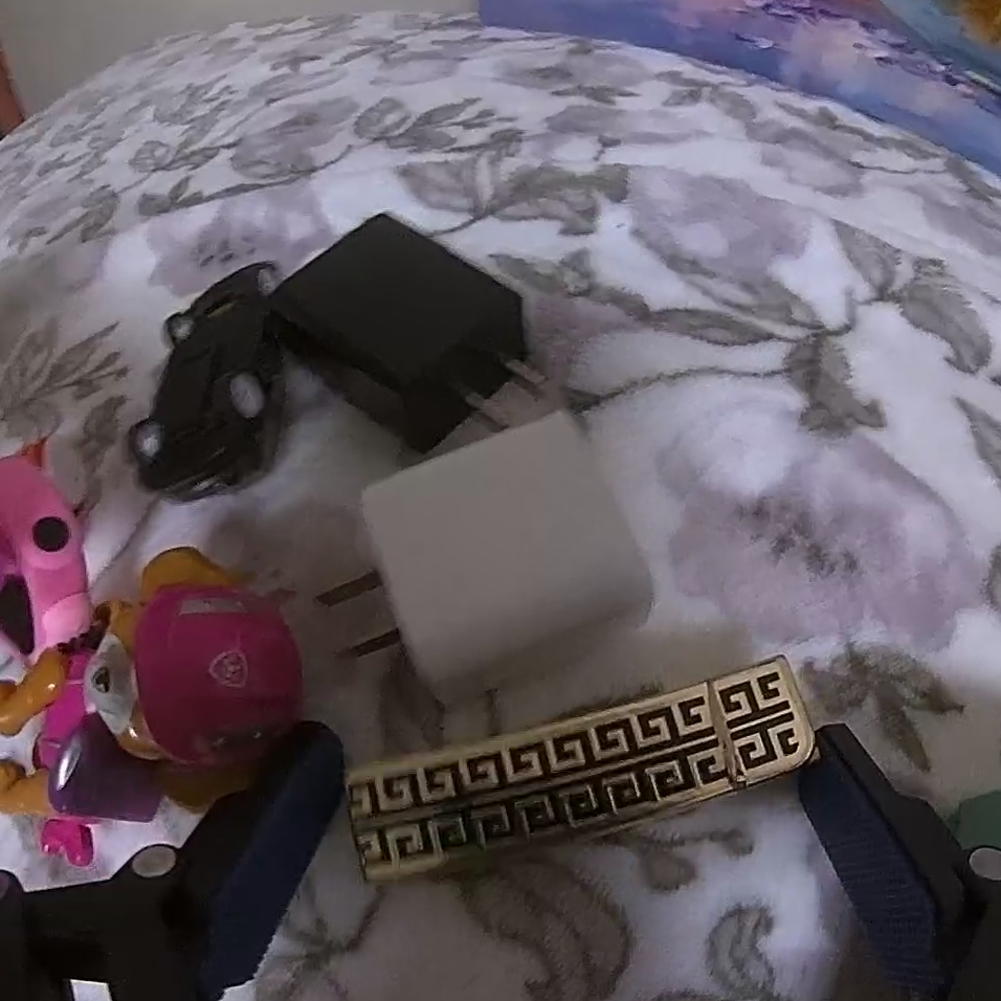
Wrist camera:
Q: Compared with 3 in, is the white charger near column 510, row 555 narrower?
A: Yes.
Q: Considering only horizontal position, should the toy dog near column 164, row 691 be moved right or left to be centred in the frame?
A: right
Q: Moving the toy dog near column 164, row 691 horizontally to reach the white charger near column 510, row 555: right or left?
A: right
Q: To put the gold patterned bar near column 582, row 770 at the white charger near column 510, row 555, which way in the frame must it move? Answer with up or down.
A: up
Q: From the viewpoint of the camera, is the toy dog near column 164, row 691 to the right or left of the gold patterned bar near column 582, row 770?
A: left
